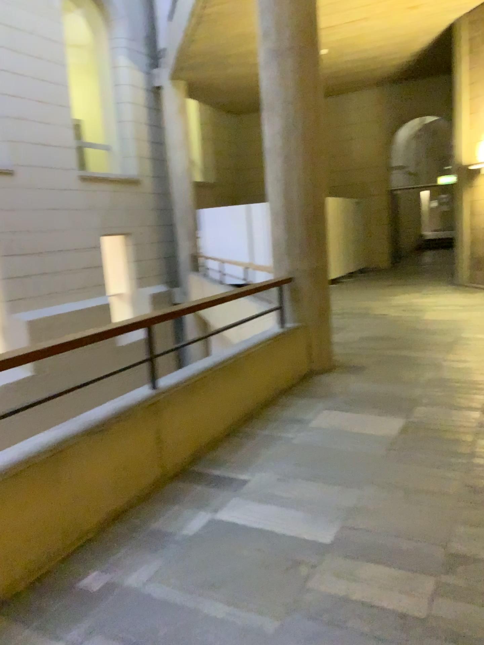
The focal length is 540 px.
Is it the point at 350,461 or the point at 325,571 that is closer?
the point at 325,571

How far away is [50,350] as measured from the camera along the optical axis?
8.14 ft

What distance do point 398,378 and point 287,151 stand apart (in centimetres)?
218

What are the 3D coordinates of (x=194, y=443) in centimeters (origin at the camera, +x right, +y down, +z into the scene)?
(-30, 81, 342)

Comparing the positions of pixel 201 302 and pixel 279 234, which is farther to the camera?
pixel 279 234

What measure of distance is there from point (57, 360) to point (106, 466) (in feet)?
1.94

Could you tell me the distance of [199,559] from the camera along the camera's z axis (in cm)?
228

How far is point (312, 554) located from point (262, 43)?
4.08 m

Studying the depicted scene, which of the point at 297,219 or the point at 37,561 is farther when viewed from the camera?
the point at 297,219

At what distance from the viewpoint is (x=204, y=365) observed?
364 centimetres

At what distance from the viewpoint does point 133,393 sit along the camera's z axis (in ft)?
9.82

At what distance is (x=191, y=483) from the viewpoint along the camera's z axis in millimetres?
2965

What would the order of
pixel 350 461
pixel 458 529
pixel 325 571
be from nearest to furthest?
pixel 325 571, pixel 458 529, pixel 350 461

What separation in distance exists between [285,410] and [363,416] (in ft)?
1.94

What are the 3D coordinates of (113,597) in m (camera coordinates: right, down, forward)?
(-0.49, 1.08, 2.07)

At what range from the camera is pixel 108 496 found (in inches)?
106

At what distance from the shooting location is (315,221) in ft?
16.1

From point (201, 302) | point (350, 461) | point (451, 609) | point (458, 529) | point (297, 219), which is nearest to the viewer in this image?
point (451, 609)

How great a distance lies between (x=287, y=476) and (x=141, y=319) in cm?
119

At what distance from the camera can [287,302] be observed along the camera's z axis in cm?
486

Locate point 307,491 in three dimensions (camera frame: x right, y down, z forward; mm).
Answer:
(346, 914, 2793)

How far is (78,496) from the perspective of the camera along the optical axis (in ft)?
8.23

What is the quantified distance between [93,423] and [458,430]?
226cm
